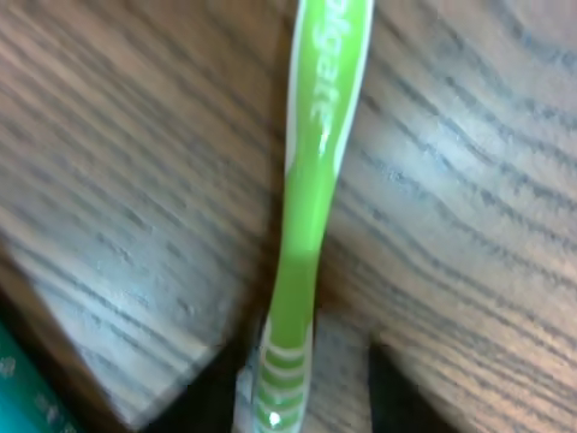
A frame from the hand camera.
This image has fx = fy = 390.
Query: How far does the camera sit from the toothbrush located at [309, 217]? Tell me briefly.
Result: The distance between the lens and the toothbrush located at [309, 217] is 0.080 meters.
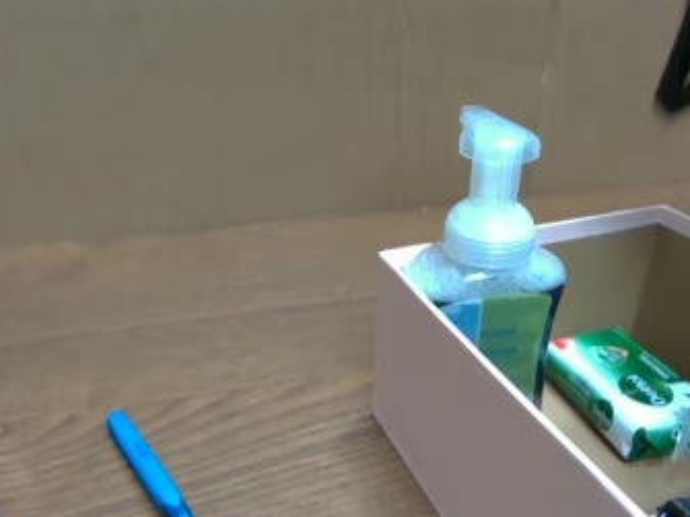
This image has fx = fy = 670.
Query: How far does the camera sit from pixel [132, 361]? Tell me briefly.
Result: The distance between the lens and pixel [132, 361] is 0.425 meters.
